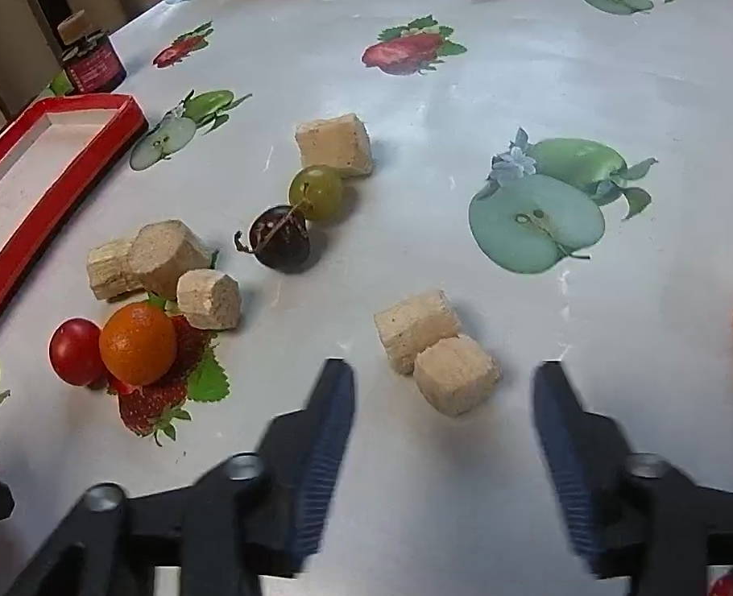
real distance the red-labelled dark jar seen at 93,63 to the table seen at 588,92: 44.9 centimeters.
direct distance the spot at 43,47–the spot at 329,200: 233.4 centimeters.
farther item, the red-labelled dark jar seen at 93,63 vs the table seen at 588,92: The red-labelled dark jar.
